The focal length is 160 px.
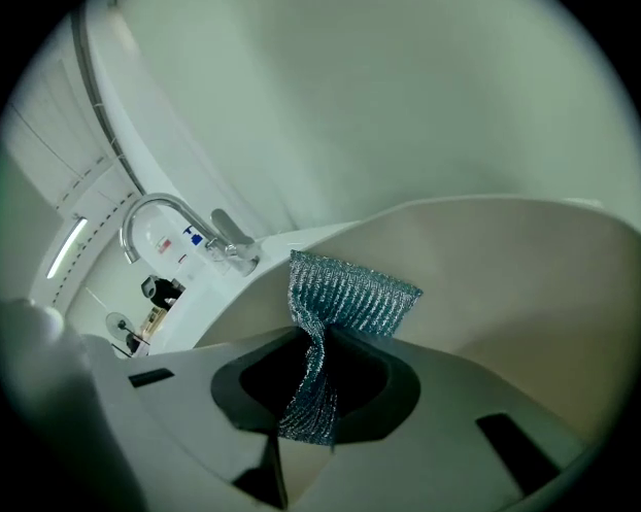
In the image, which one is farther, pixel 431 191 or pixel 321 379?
pixel 431 191

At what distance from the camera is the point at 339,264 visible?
0.117 meters

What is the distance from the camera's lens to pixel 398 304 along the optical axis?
0.369 feet

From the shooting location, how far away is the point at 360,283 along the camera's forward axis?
0.116 m

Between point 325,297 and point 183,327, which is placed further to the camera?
point 183,327

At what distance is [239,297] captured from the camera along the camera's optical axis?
0.349 ft

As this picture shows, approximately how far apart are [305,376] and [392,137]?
0.906 ft

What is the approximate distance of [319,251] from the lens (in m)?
0.124

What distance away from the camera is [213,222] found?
0.714 feet

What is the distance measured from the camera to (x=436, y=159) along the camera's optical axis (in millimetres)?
156

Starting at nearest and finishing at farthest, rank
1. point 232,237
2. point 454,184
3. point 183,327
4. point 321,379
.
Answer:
1. point 321,379
2. point 454,184
3. point 232,237
4. point 183,327

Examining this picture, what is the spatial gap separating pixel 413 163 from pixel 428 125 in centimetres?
5.5

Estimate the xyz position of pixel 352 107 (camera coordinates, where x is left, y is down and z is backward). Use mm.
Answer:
(-44, -197, -157)

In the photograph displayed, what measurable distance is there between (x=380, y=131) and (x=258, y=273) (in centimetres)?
32.7

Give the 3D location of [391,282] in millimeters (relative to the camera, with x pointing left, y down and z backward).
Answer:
(-55, 21, -114)

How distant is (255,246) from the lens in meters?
0.276

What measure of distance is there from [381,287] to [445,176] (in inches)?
7.35

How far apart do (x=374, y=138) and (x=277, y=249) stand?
23.4cm

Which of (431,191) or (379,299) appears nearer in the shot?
(379,299)

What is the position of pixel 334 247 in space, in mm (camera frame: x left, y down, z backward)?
(-11, -7, -124)

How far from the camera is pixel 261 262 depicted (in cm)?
32.9

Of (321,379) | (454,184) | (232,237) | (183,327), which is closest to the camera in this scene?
(321,379)

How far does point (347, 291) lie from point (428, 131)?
0.213m
